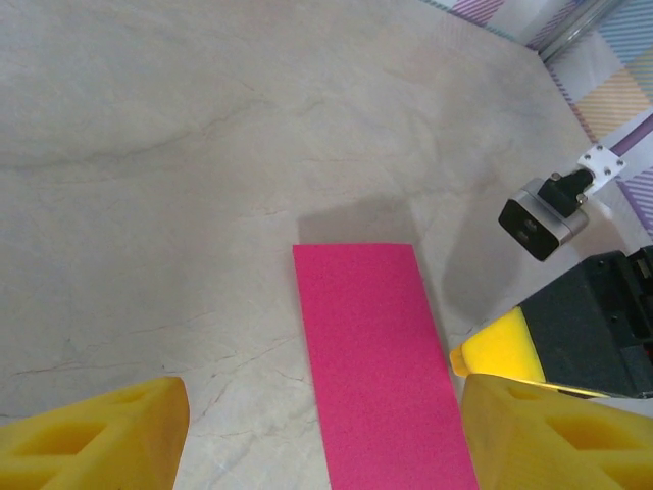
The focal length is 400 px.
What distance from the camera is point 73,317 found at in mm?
185

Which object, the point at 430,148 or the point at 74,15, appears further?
the point at 430,148

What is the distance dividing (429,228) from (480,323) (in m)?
0.087

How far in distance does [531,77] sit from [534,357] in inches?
24.53

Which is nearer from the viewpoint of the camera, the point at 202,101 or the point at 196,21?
the point at 202,101

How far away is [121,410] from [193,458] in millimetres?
129

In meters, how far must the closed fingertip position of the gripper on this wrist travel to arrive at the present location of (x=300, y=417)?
0.134

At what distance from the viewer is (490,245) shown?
371 mm

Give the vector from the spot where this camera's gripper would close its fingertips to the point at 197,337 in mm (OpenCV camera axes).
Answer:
(-65, 12, 115)

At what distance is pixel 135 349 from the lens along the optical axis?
0.627 feet

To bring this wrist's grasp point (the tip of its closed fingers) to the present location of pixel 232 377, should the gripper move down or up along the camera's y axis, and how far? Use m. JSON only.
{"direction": "down", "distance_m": 0.032}

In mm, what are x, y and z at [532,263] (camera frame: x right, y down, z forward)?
(208, 17, 392)

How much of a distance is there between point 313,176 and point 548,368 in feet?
0.646

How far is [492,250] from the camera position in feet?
1.210

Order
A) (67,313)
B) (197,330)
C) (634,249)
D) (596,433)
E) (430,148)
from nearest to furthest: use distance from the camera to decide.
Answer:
1. (596,433)
2. (67,313)
3. (197,330)
4. (430,148)
5. (634,249)

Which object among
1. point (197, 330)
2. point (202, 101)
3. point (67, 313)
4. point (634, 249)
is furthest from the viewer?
point (634, 249)

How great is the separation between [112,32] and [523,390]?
1.055 feet

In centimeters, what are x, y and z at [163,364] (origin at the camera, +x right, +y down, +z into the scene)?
(-7.6, 5.8, 19.4)

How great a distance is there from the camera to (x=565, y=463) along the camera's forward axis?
0.057 meters

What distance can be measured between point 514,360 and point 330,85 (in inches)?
11.14

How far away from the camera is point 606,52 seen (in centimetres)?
69.5

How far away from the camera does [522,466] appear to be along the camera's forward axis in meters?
0.068

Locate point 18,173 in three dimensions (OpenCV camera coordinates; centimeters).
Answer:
(-15.4, -3.7, 20.2)

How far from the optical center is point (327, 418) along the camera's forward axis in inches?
8.66

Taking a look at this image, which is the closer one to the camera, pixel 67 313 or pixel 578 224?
pixel 67 313

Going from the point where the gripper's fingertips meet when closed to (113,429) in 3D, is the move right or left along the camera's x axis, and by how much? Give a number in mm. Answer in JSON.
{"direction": "left", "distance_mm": 36}

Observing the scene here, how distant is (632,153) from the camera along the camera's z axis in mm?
662
